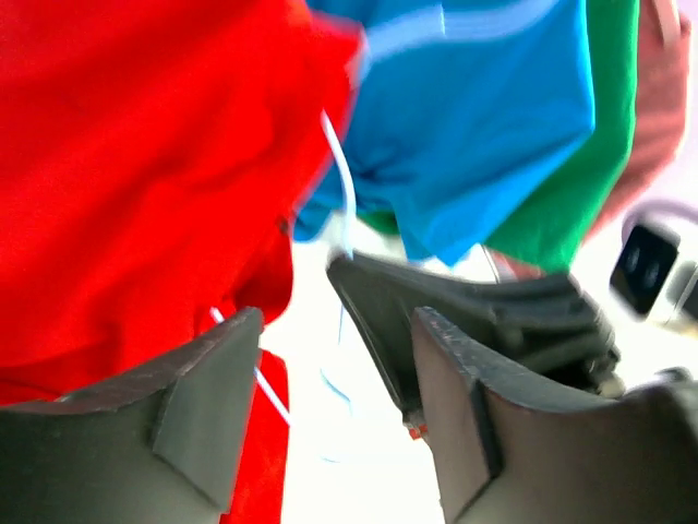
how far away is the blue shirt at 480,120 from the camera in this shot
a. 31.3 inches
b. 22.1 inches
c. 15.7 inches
c.
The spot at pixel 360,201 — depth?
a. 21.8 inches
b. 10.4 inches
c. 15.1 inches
a.
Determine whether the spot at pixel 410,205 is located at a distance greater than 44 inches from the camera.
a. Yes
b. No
b.
